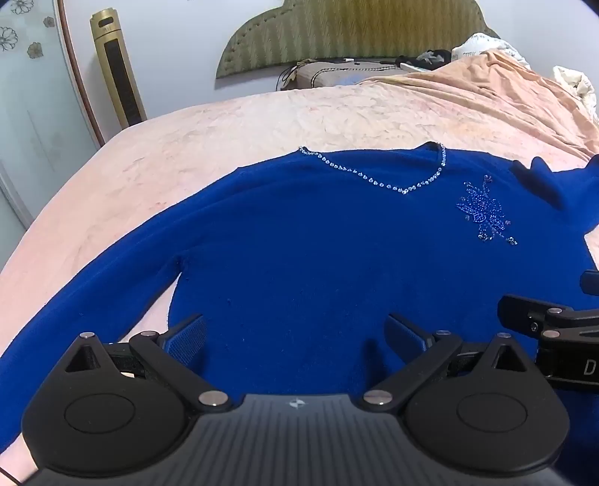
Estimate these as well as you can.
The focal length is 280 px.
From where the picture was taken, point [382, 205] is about 27.5 cm away.
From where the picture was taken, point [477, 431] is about 4.1 cm away.
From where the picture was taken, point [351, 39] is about 120.9 cm away.
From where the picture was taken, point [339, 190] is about 29.7 cm away.
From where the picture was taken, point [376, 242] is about 23.8 cm away.
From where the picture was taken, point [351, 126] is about 44.2 cm away.
